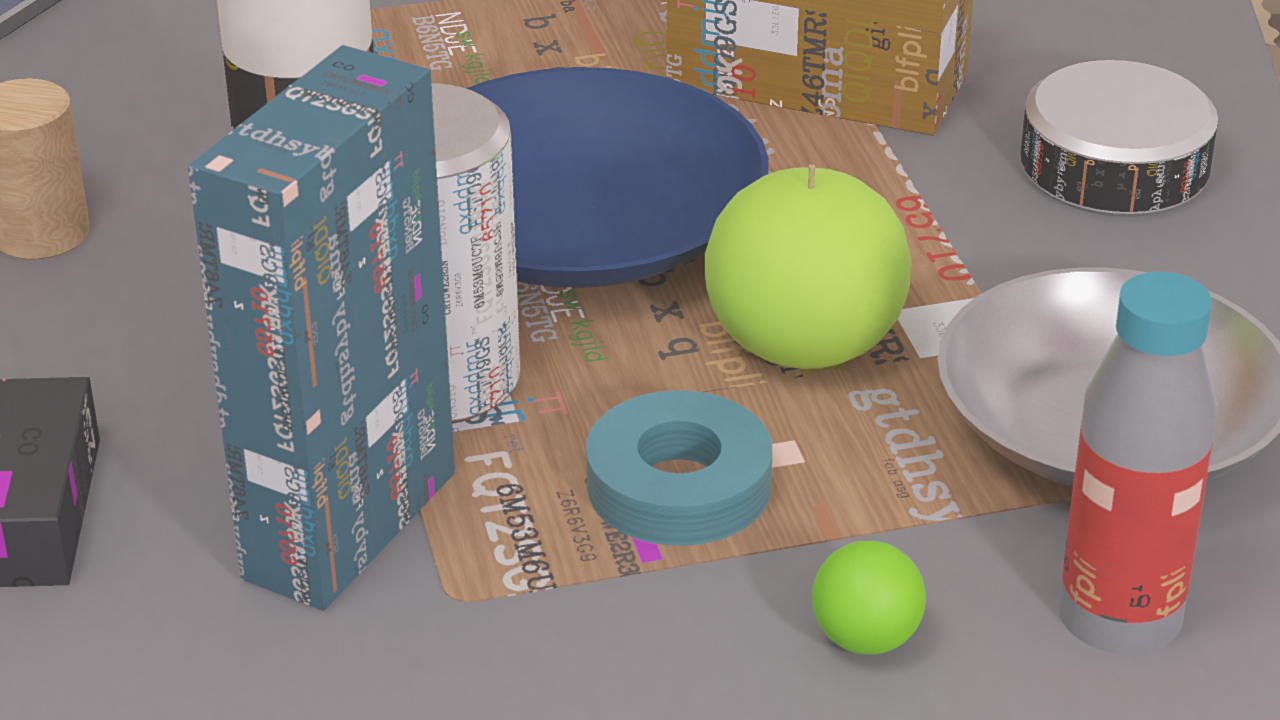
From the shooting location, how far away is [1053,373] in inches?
40.73

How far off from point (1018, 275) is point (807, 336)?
0.14 m

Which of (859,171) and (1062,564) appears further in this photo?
(859,171)

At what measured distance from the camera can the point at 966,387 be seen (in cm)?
100.5

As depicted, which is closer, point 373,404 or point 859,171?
point 373,404

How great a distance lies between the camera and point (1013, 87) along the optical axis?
122.6 cm

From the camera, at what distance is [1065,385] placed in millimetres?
1028

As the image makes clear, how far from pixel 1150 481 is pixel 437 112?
0.993 ft

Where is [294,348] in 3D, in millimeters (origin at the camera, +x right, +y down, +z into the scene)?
(-115, -4, 858)

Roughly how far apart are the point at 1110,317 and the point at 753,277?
154mm

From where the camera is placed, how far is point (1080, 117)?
1136 millimetres

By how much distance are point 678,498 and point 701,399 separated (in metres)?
0.06

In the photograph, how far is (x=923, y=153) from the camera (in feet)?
3.87

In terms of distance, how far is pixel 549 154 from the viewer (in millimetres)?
1164

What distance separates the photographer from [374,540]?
946 mm

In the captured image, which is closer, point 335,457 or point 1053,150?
point 335,457

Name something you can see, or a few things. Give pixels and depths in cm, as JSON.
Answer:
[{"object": "bottle", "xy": [1141, 470], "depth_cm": 86.0}, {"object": "ball", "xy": [868, 597], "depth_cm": 88.5}]

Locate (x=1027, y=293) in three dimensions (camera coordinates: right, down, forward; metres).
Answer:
(0.157, -0.027, 1.041)
